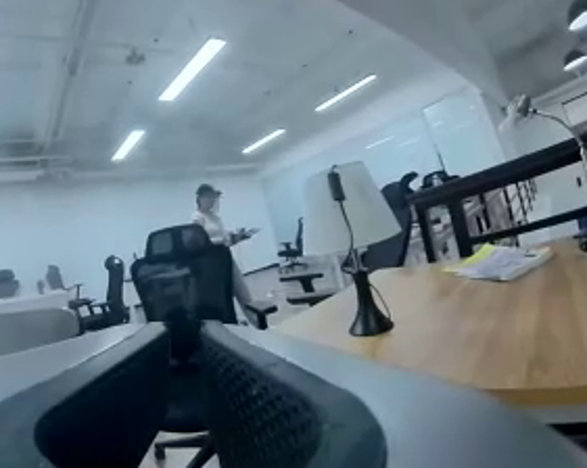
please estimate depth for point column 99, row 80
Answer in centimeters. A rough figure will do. 331 centimeters
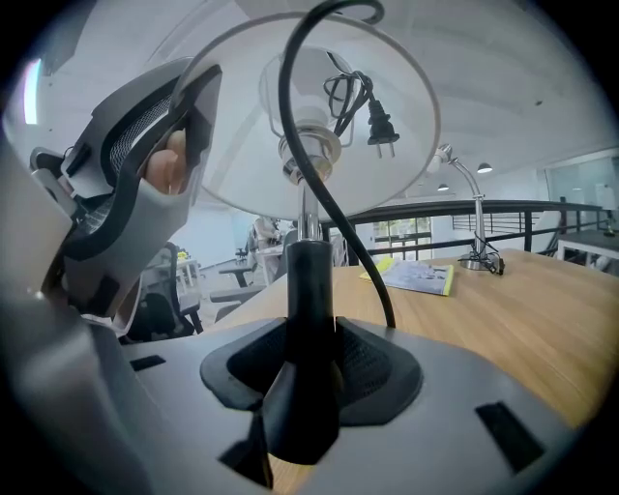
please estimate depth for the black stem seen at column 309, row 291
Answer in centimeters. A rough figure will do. 9 centimeters
